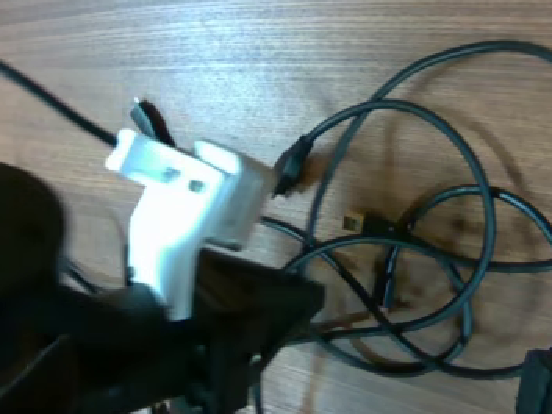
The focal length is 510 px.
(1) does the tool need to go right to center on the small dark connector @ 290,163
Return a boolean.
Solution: false
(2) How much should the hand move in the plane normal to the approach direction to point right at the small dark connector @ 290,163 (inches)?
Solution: 0.4 left, 1.9 down
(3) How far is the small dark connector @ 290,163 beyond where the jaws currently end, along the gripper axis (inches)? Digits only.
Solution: 8.9
